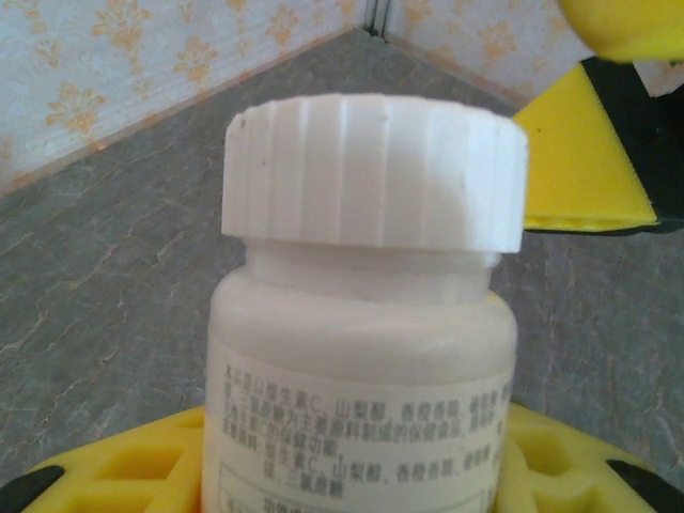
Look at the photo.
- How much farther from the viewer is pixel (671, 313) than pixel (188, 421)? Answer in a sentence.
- Depth-wise, pixel (671, 313) exceeds pixel (188, 421) by 30.3cm.
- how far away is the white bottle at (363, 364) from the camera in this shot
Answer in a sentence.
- The camera's distance to the white bottle at (363, 364) comes out to 4.6cm.
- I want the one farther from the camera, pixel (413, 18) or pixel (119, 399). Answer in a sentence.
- Of the two, pixel (413, 18) and pixel (119, 399), the farther is pixel (413, 18).
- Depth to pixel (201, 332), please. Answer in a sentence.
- The estimated depth of pixel (201, 332) from the camera is 31.9cm.
